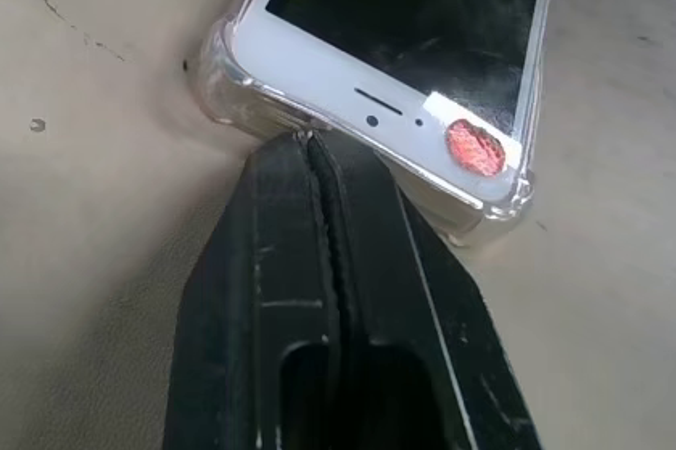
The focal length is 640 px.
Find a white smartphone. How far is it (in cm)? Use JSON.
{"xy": [391, 16], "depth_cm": 11.7}
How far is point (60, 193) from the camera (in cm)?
9.1
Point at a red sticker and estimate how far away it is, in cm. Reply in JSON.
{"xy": [478, 151], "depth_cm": 10.8}
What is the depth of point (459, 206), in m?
0.10
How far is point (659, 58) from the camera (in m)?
0.16
